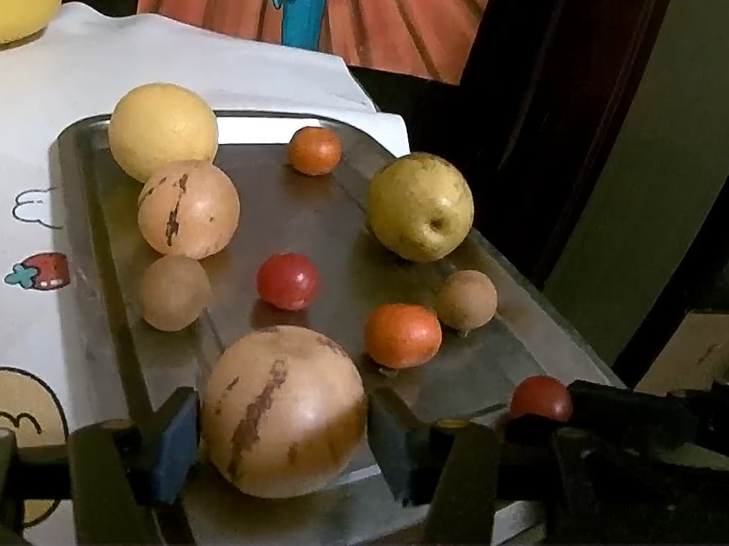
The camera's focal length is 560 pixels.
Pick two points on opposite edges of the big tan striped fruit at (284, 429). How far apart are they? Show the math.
Real size ~ 5.0 cm
Opposite edges: (284, 325), (284, 498)
Size in pixels = 498 - 325 = 173 px
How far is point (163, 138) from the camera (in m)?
0.266
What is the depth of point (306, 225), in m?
0.292
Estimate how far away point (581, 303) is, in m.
0.823
